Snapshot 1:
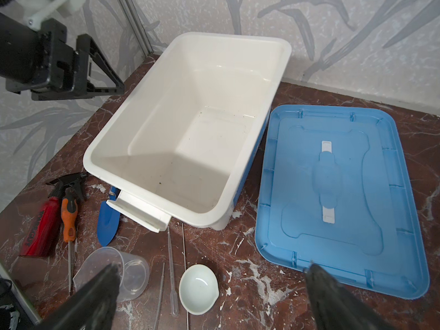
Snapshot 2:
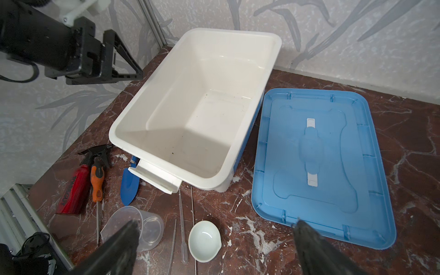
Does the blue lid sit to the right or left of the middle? right
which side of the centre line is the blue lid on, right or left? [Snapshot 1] right
